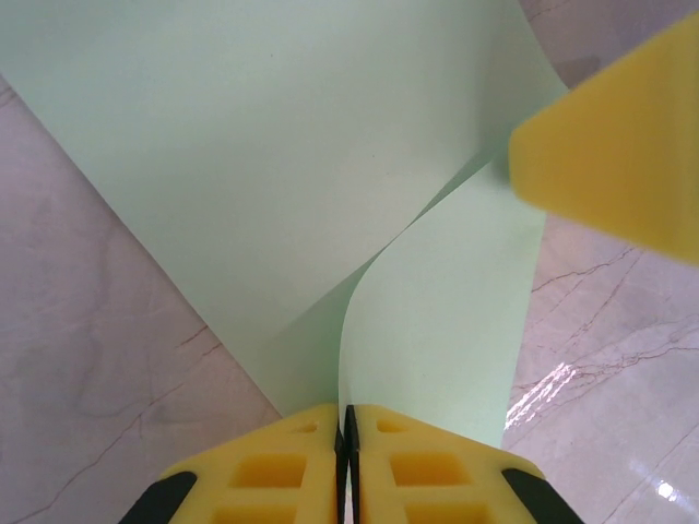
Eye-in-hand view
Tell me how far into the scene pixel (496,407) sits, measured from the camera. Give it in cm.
Somewhere near 11.0 centimeters.

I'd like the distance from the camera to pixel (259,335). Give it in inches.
3.4 inches.

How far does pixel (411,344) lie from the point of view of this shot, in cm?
Roughly 9.8 centimeters.

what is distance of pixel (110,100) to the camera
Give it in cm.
That's 7.2 centimeters.

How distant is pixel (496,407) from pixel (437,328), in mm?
It comes to 30 millimeters.

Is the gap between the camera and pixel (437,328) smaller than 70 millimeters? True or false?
false

